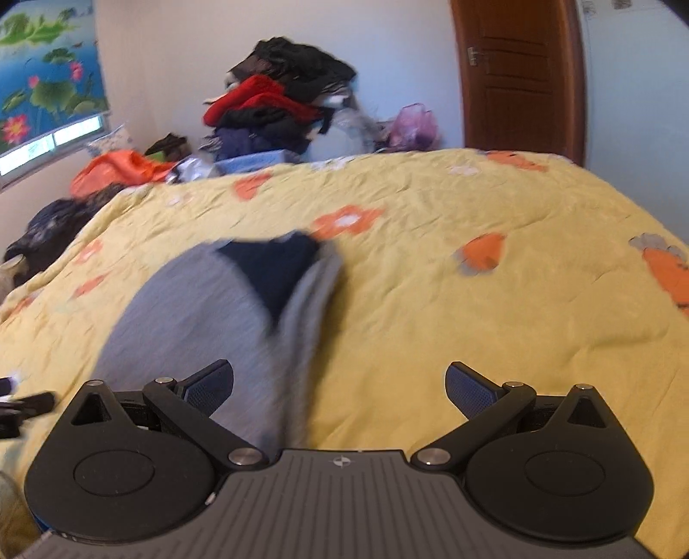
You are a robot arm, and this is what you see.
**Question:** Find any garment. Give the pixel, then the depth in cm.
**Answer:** (207, 318), 24.5 cm

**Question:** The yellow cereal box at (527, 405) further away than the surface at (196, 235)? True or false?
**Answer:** Yellow cereal box not found.

